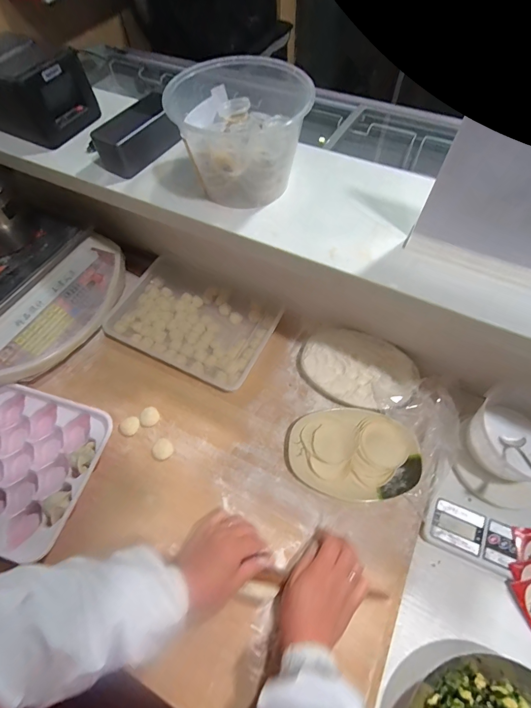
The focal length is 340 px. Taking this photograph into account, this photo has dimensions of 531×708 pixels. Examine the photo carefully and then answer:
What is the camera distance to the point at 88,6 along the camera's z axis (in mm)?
1058

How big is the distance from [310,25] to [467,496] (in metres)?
2.343

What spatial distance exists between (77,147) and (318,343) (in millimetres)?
489

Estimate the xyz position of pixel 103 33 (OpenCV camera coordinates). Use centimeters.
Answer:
(-56.4, -111.6, 119.2)

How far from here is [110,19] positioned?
1.222m

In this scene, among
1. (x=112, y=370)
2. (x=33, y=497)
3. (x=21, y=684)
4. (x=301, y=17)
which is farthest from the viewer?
(x=301, y=17)

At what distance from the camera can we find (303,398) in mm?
596

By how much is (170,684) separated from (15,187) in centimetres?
74.7

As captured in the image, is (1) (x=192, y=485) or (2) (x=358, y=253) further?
(1) (x=192, y=485)

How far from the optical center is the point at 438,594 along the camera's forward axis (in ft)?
1.560

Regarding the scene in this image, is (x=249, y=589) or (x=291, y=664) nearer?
(x=291, y=664)

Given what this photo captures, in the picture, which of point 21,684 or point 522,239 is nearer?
point 21,684

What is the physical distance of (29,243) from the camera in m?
0.627

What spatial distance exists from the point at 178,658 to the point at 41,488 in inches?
11.98

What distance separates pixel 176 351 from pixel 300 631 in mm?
449

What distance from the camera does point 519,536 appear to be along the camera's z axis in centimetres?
49.3

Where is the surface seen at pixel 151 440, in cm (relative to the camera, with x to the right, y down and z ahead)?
(-18.7, 14.3, 56.2)

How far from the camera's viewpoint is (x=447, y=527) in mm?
505

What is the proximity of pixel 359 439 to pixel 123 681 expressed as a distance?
60.2 centimetres

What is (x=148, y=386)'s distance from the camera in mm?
611

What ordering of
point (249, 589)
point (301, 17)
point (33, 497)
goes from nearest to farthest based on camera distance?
point (249, 589), point (33, 497), point (301, 17)

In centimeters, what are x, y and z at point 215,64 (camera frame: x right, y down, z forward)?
(-5.9, -34.2, 40.5)

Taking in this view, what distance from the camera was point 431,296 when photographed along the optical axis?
1.268 ft
